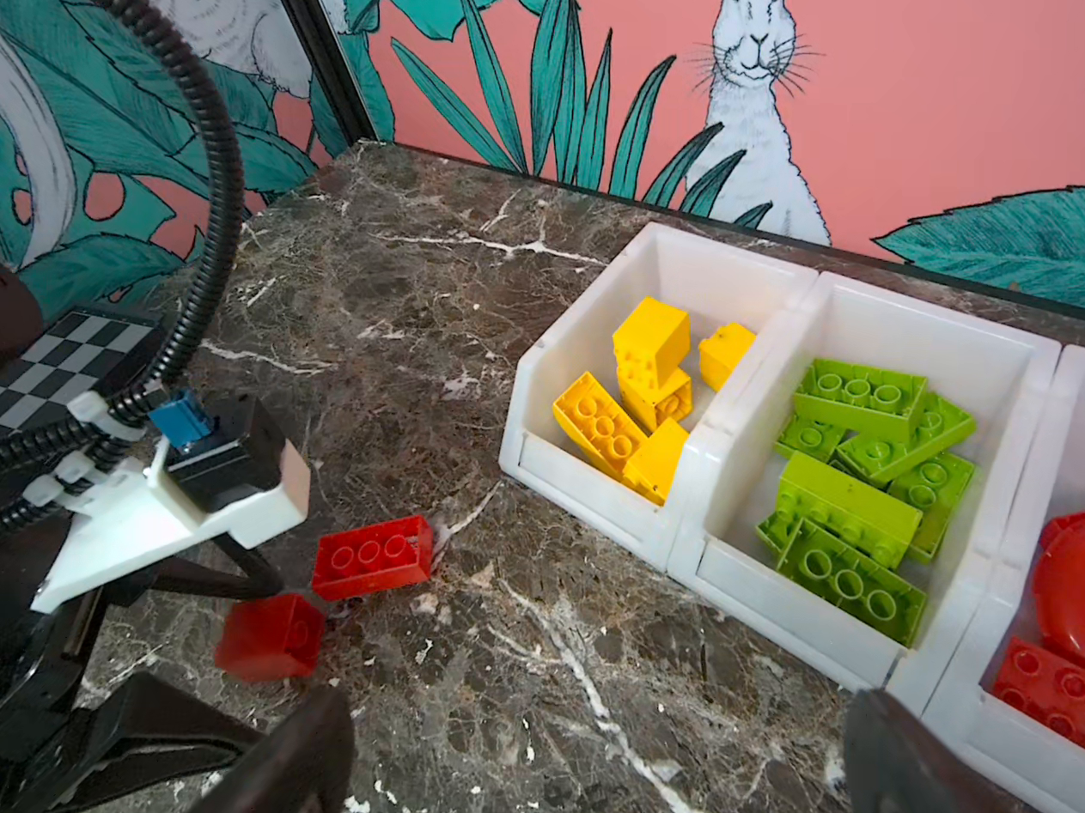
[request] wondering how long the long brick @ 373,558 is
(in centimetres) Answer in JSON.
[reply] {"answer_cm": 7.2}
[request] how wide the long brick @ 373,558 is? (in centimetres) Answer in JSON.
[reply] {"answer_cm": 3.8}
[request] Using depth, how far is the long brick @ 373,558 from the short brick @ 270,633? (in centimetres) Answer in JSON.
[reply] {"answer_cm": 6.0}
